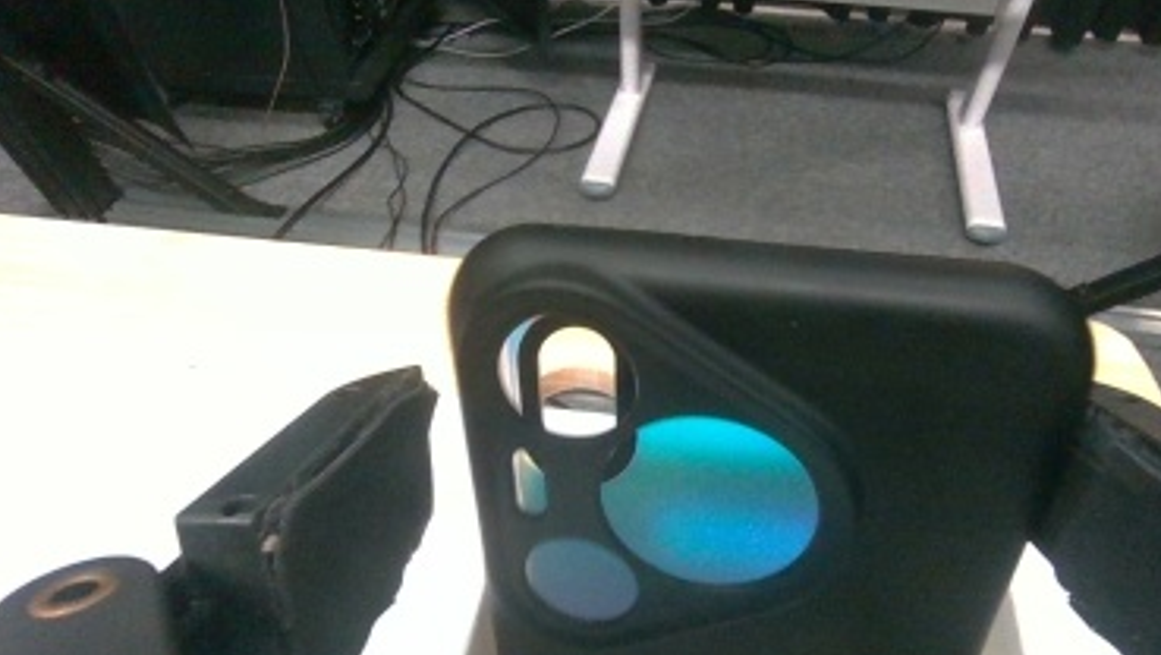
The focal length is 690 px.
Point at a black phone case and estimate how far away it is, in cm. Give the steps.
Pixel: (769, 508)
Edge pixels: (476, 486), (1049, 486)
Apparent size = 1049 - 476 = 573 px
Actual size ≈ 6.9 cm
Depth = focal length × actual size / apparent size = 690 × 6.9 / 573 = 8.3 cm
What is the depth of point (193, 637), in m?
0.061
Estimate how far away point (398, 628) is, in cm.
20.6
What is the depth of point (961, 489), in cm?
8.1
